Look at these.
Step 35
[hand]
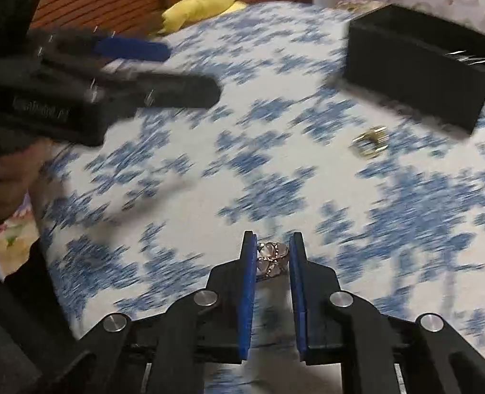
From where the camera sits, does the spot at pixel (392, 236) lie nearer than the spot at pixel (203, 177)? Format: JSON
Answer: {"estimate": true}
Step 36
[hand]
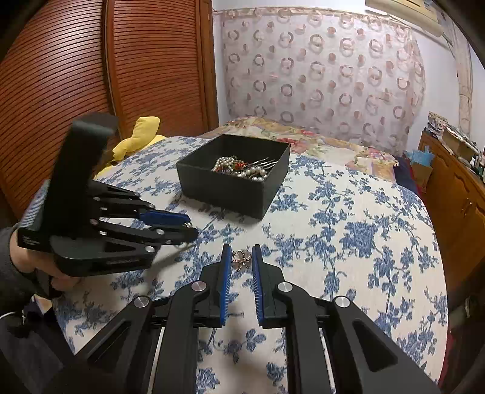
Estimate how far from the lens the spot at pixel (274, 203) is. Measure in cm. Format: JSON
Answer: {"estimate_cm": 25.8}
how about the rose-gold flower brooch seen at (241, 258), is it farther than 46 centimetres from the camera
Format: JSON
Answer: {"estimate": false}
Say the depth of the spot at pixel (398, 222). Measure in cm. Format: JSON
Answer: {"estimate_cm": 21.0}
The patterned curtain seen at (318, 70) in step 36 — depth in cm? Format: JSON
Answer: {"estimate_cm": 144.3}
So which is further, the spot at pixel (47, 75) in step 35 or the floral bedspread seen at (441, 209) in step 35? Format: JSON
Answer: {"estimate": "floral bedspread seen at (441, 209) in step 35"}
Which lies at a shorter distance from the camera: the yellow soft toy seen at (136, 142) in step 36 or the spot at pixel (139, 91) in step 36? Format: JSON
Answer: {"estimate": "yellow soft toy seen at (136, 142) in step 36"}
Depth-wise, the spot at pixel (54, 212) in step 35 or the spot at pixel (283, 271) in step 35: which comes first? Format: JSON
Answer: {"estimate": "spot at pixel (283, 271) in step 35"}
